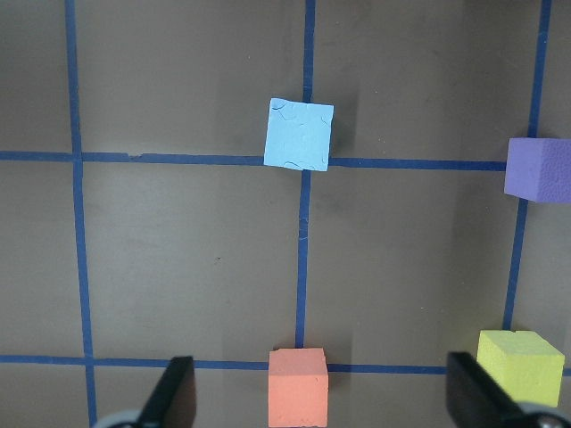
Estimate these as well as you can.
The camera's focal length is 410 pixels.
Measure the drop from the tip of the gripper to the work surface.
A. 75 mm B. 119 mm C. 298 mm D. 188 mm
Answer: C
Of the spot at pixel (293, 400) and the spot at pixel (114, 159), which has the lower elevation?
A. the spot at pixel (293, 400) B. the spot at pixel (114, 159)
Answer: B
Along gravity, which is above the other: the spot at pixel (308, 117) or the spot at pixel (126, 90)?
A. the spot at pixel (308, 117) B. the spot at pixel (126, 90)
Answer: A
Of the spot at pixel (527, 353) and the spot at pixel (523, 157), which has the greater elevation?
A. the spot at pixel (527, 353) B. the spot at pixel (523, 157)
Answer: A
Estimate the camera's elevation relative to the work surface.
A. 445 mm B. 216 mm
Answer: A
